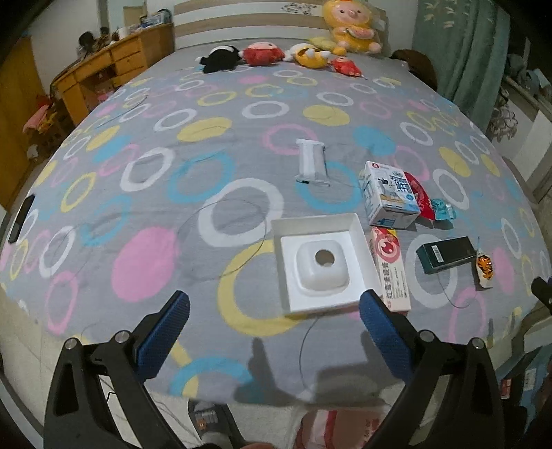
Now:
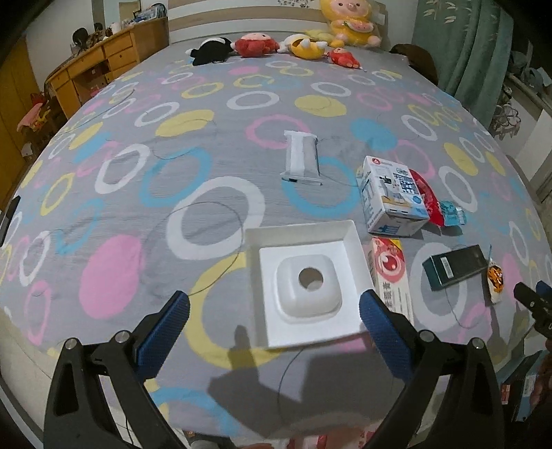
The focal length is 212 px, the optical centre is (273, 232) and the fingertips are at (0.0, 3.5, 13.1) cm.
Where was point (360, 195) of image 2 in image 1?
[361, 194]
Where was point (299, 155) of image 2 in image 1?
[310, 161]
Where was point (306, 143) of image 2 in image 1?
[315, 150]
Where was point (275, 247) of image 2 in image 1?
[293, 236]
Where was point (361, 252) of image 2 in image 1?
[364, 241]
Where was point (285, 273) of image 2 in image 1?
[303, 254]
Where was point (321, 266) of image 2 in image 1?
[332, 248]
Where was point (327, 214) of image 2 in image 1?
[335, 210]
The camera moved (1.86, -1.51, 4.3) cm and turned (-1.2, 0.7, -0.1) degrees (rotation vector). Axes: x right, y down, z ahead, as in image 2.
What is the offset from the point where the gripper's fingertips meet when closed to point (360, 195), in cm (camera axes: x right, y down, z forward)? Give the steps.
In image 1: (361, 194)
Lens distortion: small
Corrected for the turn = (361, 194) rotated by (1.2, -0.7, 0.1) degrees = (358, 190)
Disparity in y = 190 − 195 = -5 px, too small to triangulate
Estimated depth ≈ 24.3 cm
Right of the camera ≈ 10.6 cm
Down from the camera ≈ -4.5 cm
Offset = (right, down, depth) − fingertips = (10.6, -4.5, 24.3) − (0.0, 3.5, 13.1) = (10.6, -8.0, 11.2) cm
Between the fingers? no
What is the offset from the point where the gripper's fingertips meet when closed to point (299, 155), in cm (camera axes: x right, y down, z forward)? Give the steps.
In image 1: (310, 161)
Lens distortion: small
Corrected for the turn = (310, 161) rotated by (1.2, -0.7, 0.1) degrees = (308, 156)
Disparity in x = 308 − 299 = 9 px, too small to triangulate
Estimated depth ≈ 25.3 cm
Right of the camera ≈ 3.3 cm
Down from the camera ≈ -9.6 cm
Offset = (right, down, depth) − fingertips = (3.3, -9.6, 25.3) − (0.0, 3.5, 13.1) = (3.3, -13.1, 12.2) cm
Between the fingers? no
